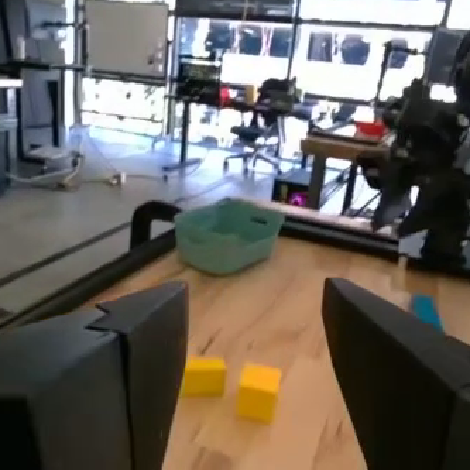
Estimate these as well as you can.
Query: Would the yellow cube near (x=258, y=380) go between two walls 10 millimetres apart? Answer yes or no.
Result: No
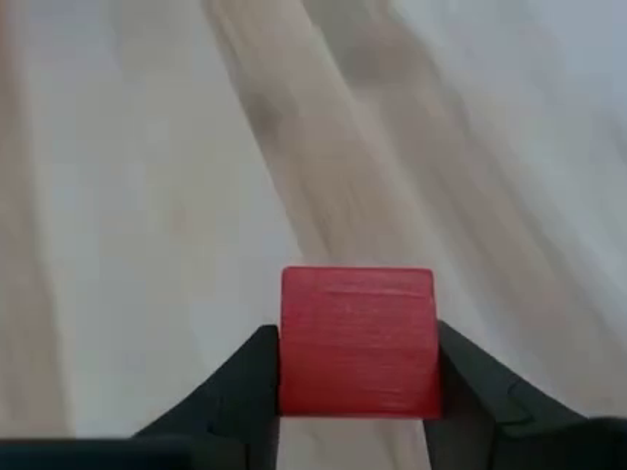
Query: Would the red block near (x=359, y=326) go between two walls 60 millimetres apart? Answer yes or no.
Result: Yes
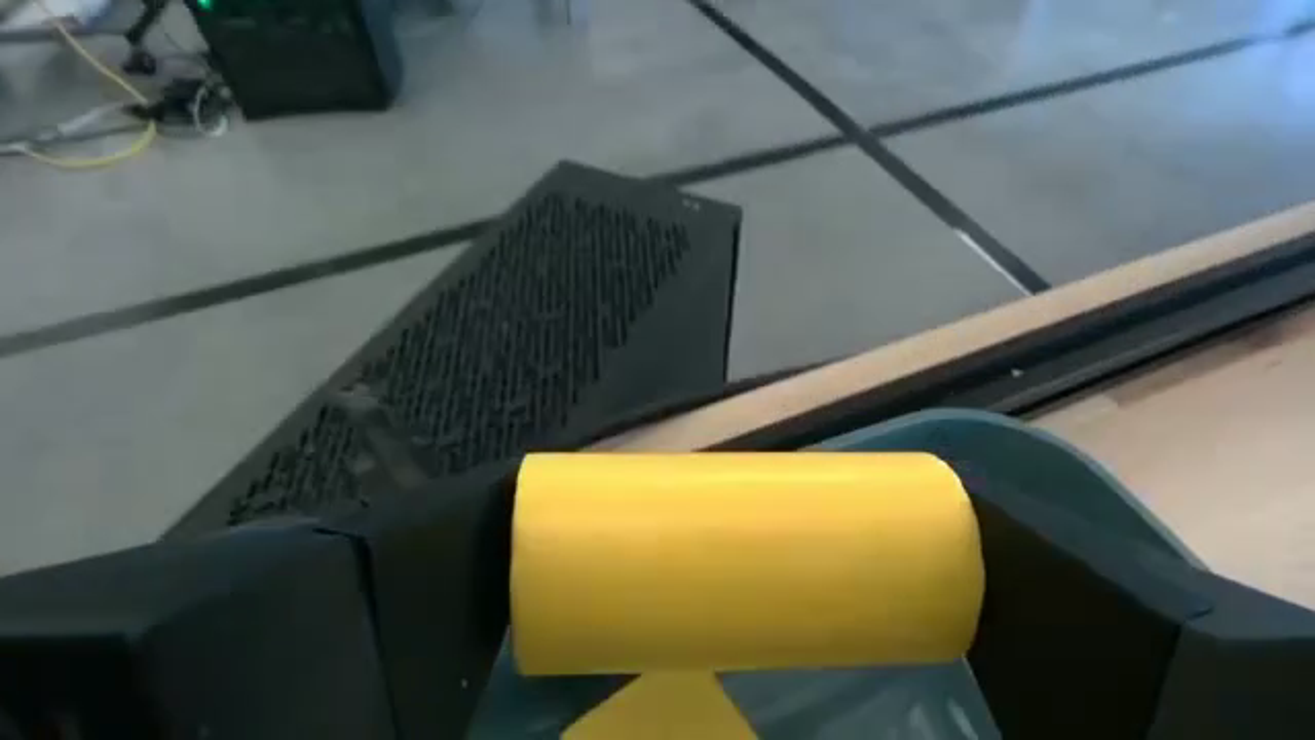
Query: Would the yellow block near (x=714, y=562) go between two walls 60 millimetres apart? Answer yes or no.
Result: Yes
